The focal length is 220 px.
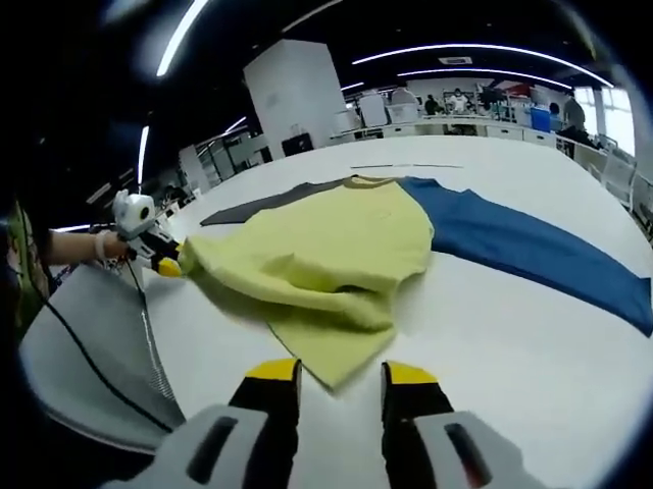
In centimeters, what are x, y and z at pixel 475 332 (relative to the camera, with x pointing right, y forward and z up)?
(9.0, 11.4, -4.7)

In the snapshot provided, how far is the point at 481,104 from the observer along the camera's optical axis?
3377mm

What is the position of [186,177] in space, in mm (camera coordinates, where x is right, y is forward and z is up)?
(-4231, 4538, 2315)

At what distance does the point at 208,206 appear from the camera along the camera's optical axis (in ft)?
2.580

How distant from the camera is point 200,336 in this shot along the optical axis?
0.176 metres

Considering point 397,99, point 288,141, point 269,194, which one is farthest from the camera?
point 288,141

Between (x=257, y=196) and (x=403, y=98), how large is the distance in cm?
248.4

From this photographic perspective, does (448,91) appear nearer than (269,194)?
No

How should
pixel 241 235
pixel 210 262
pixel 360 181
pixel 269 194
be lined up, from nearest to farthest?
pixel 210 262 < pixel 241 235 < pixel 360 181 < pixel 269 194

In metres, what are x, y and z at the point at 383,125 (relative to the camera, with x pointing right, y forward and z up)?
(0.493, 2.016, 1.506)

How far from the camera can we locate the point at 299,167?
2.593ft

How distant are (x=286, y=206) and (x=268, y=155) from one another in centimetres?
340.0

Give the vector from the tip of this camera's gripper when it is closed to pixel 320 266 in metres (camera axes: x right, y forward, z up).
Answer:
(-0.025, 0.034, 0.051)

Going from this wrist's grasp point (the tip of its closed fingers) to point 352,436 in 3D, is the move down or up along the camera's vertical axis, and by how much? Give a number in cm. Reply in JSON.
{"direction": "down", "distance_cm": 3.9}

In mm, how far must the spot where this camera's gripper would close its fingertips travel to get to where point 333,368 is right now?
20

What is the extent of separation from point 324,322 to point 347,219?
160 millimetres

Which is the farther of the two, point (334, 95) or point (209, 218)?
point (334, 95)

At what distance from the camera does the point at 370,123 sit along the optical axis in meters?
2.108

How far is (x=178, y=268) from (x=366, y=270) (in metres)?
0.313

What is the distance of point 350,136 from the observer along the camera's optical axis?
261.5cm

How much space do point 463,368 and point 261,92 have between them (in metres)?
3.679

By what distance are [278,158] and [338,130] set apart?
3.732 ft

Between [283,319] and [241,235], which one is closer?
[283,319]

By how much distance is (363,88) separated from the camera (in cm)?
433.8

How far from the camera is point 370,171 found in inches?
18.41

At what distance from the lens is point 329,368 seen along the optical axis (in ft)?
0.408

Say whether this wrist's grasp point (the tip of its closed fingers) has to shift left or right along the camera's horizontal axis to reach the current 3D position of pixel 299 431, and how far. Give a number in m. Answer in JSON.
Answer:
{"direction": "left", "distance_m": 0.034}
